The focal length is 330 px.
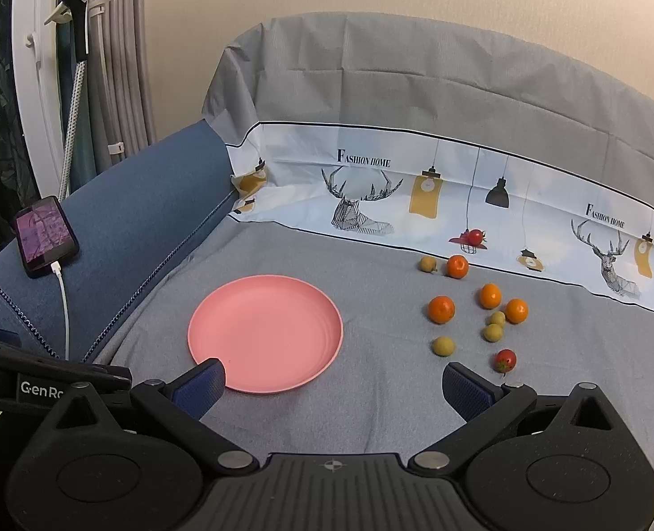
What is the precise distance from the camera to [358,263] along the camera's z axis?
1.873ft

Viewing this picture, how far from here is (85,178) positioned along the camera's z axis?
0.76 meters

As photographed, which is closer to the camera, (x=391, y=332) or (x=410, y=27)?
(x=391, y=332)

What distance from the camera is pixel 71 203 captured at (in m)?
0.39

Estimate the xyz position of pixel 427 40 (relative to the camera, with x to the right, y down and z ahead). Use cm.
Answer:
(20.7, -47.9, 56.8)

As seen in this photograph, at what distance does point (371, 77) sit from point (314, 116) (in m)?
0.15

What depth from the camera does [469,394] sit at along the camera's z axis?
101 mm

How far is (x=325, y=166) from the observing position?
0.74 m

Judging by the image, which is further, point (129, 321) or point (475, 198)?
point (475, 198)

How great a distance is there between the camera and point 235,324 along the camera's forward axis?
1.440 feet

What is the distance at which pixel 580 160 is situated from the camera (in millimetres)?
583

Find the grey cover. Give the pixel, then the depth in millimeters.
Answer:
(373, 414), 348 millimeters

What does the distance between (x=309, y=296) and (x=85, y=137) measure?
2.647 ft

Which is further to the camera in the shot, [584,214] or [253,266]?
[584,214]

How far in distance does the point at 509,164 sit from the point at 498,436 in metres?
0.74

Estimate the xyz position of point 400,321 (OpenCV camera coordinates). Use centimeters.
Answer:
(10.4, 7.9, 46.7)

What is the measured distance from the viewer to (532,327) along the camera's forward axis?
1.500ft

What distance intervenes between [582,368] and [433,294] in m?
0.28
